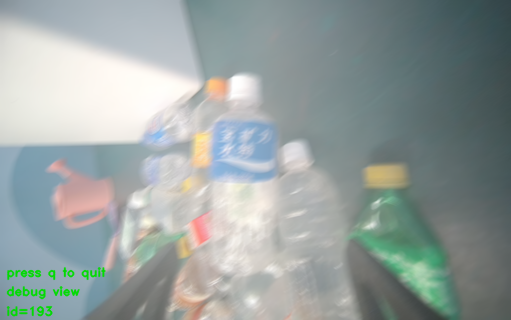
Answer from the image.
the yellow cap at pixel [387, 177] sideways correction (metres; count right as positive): 0.107
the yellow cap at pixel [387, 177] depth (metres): 0.144
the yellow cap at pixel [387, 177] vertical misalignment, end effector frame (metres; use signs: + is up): 0.003
